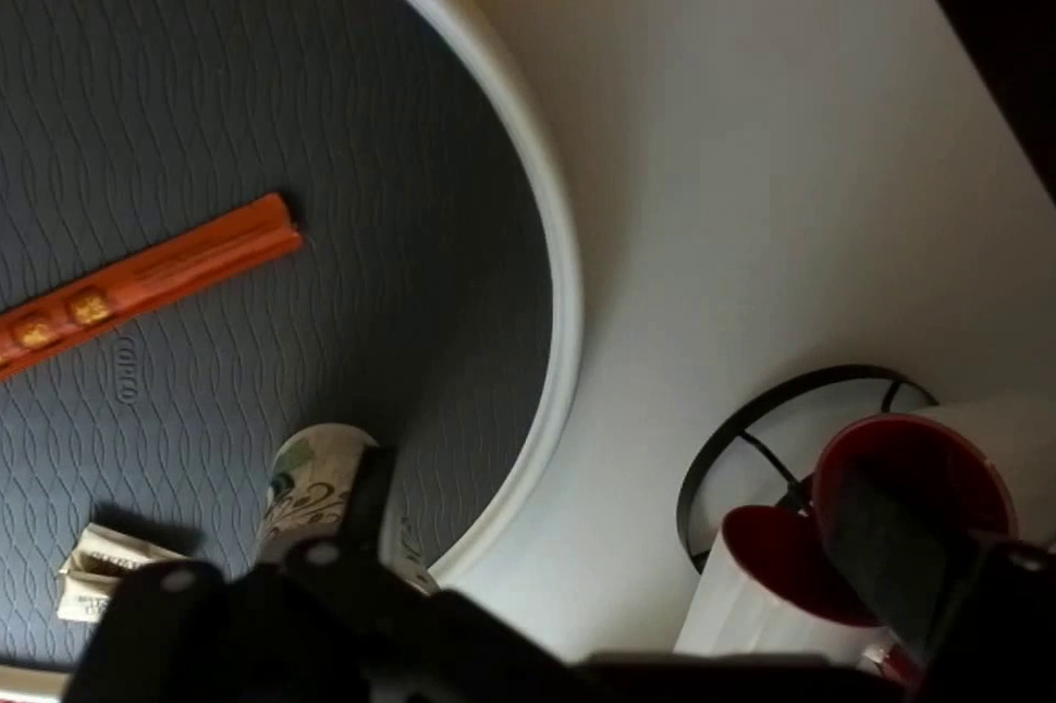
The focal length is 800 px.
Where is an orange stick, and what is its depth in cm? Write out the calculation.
Position in the image: (245, 237)
Endpoints: (50, 293), (73, 345)
Apparent span = √((73 − 50)² + (345 − 293)²) = 57 px
Real span ≈ 2.5 cm
Depth = focal length × real span ÷ apparent span = 800 × 2.5 ÷ 57 = 35.1 cm
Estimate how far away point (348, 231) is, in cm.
36.8
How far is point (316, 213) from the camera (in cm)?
36.1
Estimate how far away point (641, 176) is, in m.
0.40
